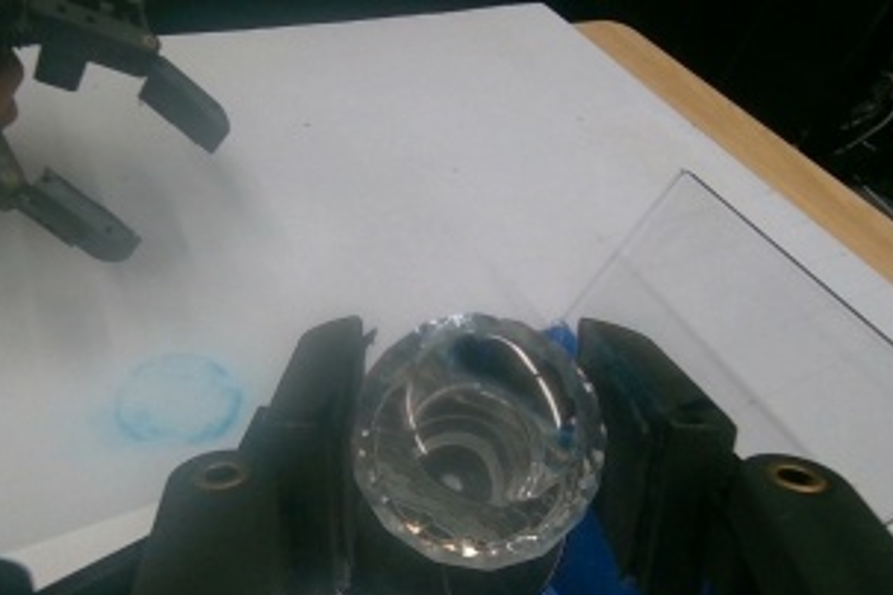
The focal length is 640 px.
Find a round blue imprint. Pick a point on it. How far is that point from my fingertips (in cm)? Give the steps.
Where the fingertips would meet: pixel (468, 390), depth ≈ 11.2 cm
Round blue imprint: pixel (181, 396), depth ≈ 25.8 cm
Forward = object depth − fingertip depth = 25.8 − 11.2 = 14.6 cm
Right of the fingertips ≈ -10.4 cm
Down from the fingertips ≈ 1.1 cm
Straight-line distance = √(forward² + right² + down²) = √(14.6² + (-10.4)² + 1.1²) = 18.0 cm
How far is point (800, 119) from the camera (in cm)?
138.5
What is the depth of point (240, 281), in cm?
30.3
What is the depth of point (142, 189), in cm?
33.4
